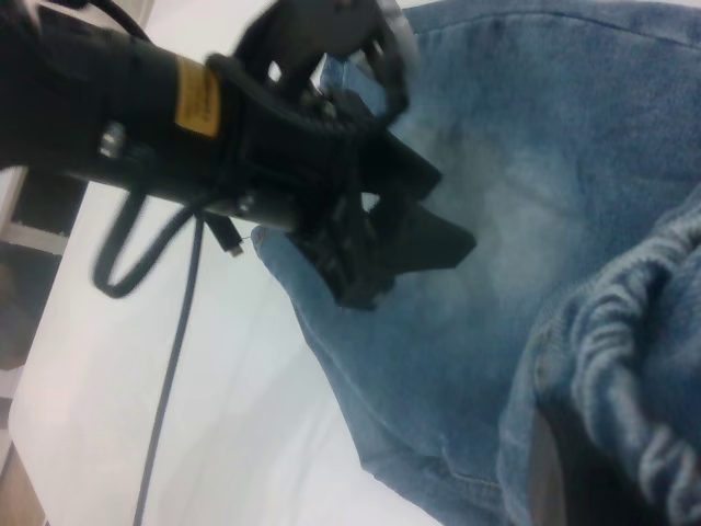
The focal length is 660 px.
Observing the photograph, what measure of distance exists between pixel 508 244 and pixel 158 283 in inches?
16.03

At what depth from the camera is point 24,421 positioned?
80.8 centimetres

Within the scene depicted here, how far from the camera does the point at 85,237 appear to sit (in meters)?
0.805

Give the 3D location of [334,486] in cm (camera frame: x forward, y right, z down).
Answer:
(42.3, -0.7, 13.7)

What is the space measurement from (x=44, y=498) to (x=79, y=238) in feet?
0.985

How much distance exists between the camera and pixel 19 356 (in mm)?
2098

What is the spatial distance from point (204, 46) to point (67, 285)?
33.1cm

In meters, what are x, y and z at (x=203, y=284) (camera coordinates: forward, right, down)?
(0.597, -0.127, 0.013)

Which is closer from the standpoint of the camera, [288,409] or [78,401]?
[288,409]

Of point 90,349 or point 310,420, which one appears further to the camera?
point 90,349

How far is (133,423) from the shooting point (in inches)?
24.33

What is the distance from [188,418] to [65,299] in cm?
33.2

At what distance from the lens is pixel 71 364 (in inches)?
29.40

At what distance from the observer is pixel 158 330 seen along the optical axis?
62.7 cm

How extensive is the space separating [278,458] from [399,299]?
0.169 metres

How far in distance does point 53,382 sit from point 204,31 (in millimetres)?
431

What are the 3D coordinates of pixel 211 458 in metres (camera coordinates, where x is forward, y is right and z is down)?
(0.527, -0.105, 0.149)

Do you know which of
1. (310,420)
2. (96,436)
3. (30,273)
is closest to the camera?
(310,420)

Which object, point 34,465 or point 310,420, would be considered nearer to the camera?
point 310,420

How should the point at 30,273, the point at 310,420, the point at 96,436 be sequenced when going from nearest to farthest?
the point at 310,420
the point at 96,436
the point at 30,273

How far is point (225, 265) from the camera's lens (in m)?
0.582

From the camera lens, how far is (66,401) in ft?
2.404

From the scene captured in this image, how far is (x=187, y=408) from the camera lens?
0.565 meters
